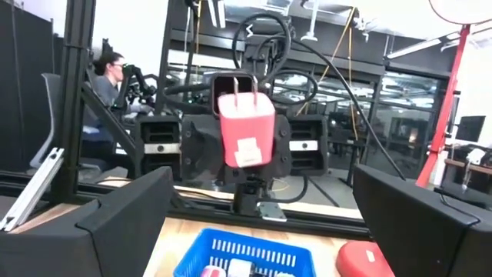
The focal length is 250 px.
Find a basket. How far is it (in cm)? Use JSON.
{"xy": [219, 246], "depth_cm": 34.8}
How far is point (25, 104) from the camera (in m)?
2.595
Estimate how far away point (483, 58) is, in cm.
381.7
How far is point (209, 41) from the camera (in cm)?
385.6
